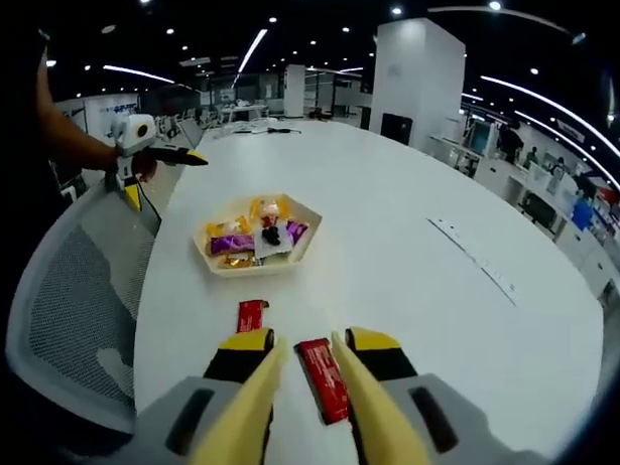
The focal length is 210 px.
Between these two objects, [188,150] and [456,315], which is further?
[188,150]

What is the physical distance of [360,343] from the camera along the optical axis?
0.09m

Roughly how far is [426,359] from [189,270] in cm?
34.9

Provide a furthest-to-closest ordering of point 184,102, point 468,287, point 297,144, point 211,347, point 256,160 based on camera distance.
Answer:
point 184,102, point 297,144, point 256,160, point 468,287, point 211,347

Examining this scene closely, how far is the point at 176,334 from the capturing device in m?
0.20

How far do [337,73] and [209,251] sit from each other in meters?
6.77

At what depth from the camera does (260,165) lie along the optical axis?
0.66m

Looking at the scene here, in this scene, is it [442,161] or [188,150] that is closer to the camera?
[188,150]

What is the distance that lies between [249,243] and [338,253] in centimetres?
13.9

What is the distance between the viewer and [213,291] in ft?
0.85

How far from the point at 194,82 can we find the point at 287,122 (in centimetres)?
588.8

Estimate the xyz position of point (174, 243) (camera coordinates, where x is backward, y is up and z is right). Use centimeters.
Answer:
(-33.5, -1.8, -24.9)

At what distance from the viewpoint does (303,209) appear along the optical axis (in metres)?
0.38

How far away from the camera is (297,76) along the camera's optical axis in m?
5.02

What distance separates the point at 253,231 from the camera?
35.0 centimetres

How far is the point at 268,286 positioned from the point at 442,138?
2.77 metres

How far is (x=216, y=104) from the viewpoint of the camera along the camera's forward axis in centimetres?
503.0

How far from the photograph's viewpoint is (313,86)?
211.69 inches

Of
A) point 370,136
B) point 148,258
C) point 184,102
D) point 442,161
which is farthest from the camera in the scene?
point 184,102

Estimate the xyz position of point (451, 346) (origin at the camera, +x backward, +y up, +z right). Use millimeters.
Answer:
(-196, -144, 179)

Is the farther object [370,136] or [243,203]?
[370,136]

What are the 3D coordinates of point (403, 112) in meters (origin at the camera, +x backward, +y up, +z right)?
(-2.440, 1.710, 1.315)

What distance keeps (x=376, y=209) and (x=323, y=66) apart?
22.535ft
